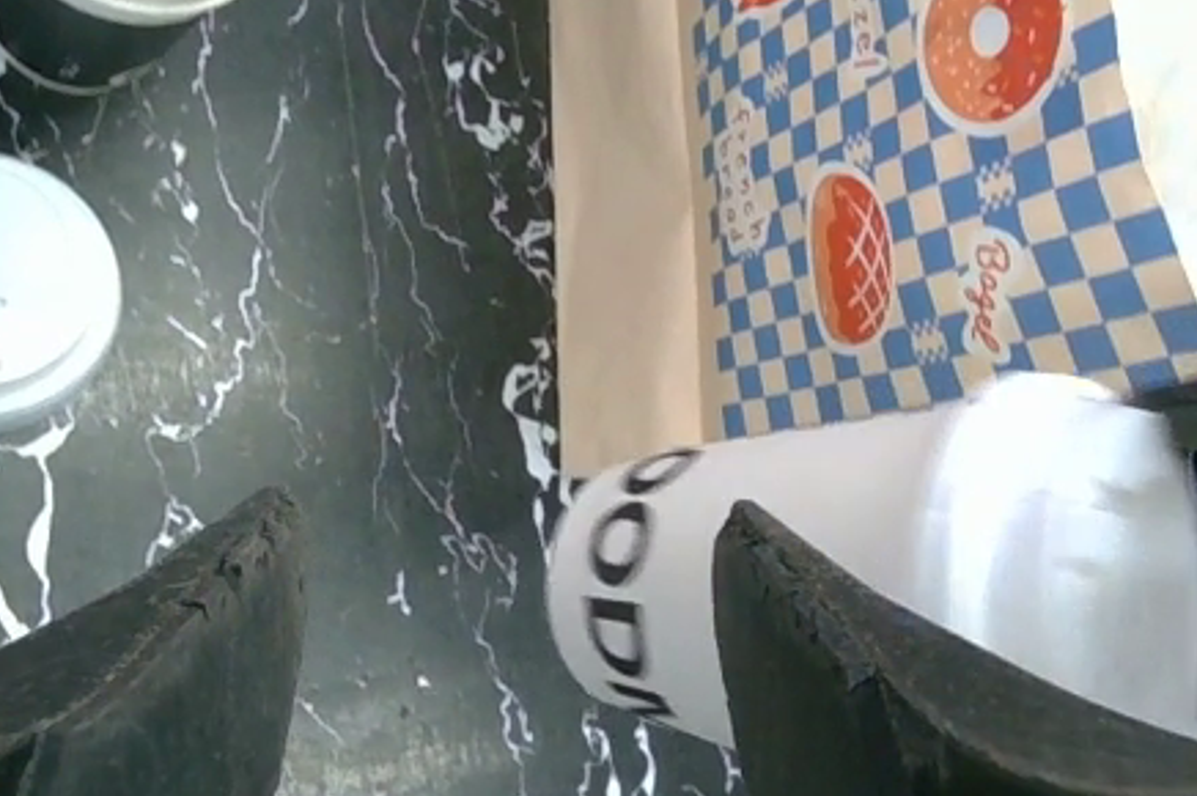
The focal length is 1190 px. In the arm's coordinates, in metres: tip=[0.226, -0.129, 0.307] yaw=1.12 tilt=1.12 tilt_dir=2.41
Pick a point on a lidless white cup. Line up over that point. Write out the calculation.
Lidless white cup: at (1003, 503)
Going straight down, the gripper lands at: (78, 555)
Offset right in the image ≈ 0.094 m
Offset up in the image ≈ 0.005 m
Image right, in the arm's axes = (cos(yaw), sin(yaw)) = (cos(1.12), sin(1.12)) = (0.436, 0.900)
Image up, in the arm's axes = (-sin(yaw), cos(yaw)) = (-0.900, 0.436)
Move = offset right × image right + offset up × image up = 0.094 × (0.436, 0.900) + 0.005 × (-0.900, 0.436) = (0.036, 0.087) m
New position = tip + move = (0.226, -0.129) + (0.036, 0.087) = (0.262, -0.042) m
Distance to move = √(0.036² + 0.087²) = 0.094 m
Lined up already (within 0.02 m)? 0.094 ≥ 0.02, so no
